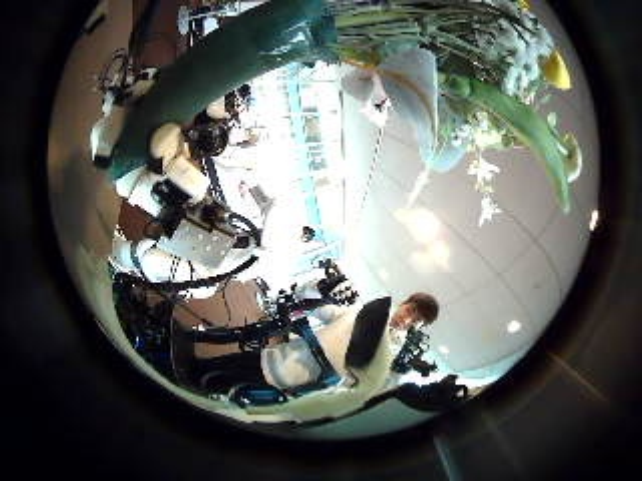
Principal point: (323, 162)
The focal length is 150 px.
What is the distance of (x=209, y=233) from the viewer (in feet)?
0.36

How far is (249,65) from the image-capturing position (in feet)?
0.21

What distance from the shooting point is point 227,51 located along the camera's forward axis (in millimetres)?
50

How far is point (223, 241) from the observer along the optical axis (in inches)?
4.64

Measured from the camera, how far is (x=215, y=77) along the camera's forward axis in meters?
0.06
